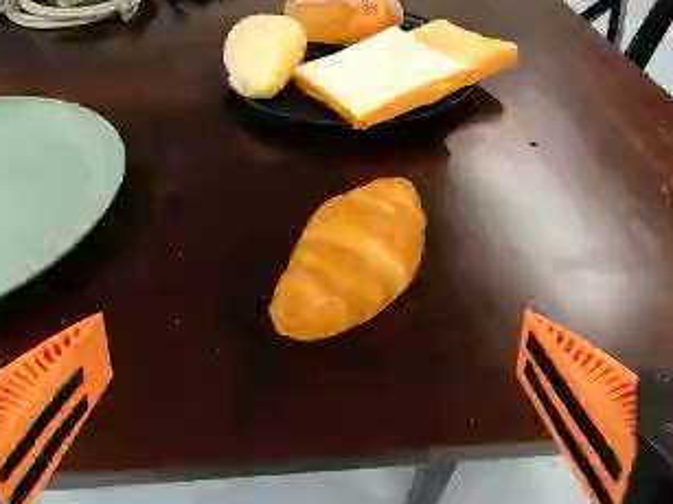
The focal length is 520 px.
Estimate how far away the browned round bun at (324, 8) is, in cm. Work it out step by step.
Real size ≈ 12.1 cm
Edges: (283, 8), (400, 8)
Apparent size = 400 - 283 = 117 px
Depth = focal length * real size / apparent size = 520 * 12.1 / 117 = 53.8 cm
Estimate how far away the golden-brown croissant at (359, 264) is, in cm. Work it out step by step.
Real size ≈ 6.6 cm
Edges: (301, 235), (405, 287)
Apparent size = sqrt((405 - 301)^2 + (287 - 235)^2) = 116 px
Depth = focal length * real size / apparent size = 520 * 6.6 / 116 = 29.6 cm
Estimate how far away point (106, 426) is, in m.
0.253
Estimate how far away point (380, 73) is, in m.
0.443
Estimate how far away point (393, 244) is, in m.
0.294
